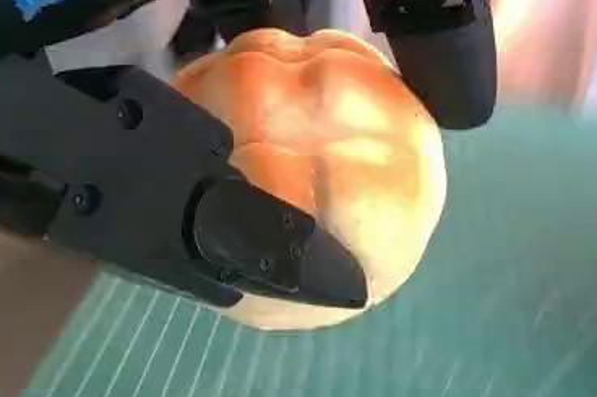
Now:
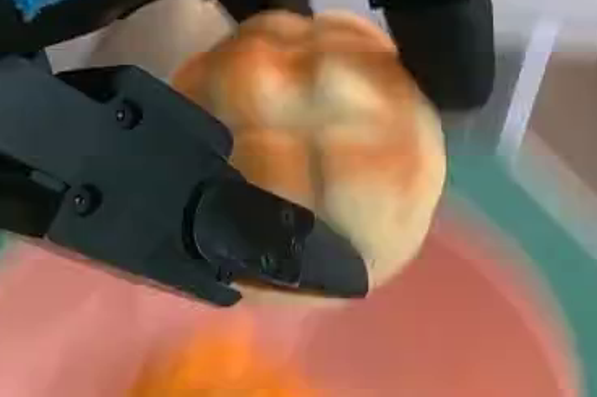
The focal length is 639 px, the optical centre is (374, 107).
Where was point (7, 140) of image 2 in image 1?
on the gripper
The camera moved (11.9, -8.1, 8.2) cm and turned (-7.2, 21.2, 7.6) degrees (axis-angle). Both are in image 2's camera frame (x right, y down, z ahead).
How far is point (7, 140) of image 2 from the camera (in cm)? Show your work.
Match in image 1: it moves with the camera, so can't triangulate
Estimated depth ≈ 6.9 cm
